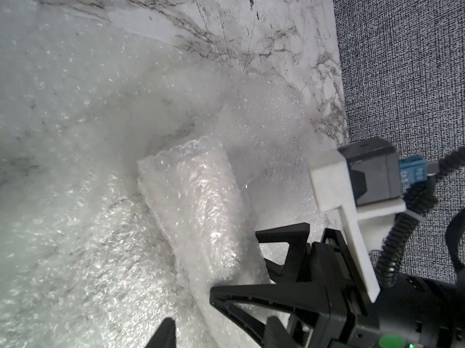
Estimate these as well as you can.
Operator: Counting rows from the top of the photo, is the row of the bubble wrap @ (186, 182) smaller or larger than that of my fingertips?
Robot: The row number is smaller for the bubble wrap @ (186, 182).
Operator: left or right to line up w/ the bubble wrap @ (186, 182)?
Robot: Left, no doubt.
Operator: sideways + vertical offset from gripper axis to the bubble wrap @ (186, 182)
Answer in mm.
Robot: It's 22 mm left and 25 mm up in the gripper's frame.
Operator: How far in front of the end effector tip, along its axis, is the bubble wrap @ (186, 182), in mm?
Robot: 86 mm or so.
